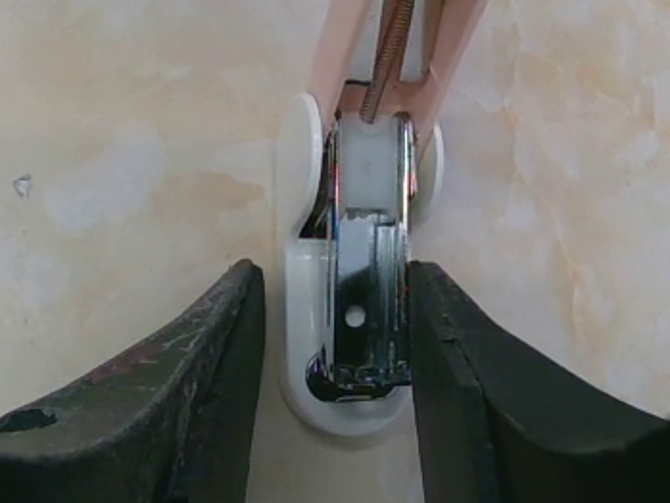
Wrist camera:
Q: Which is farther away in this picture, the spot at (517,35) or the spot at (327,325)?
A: The spot at (517,35)
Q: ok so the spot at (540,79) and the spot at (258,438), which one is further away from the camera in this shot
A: The spot at (540,79)
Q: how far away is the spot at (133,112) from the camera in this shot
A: 5.9 inches
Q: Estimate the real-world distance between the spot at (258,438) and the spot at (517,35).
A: 4.5 inches
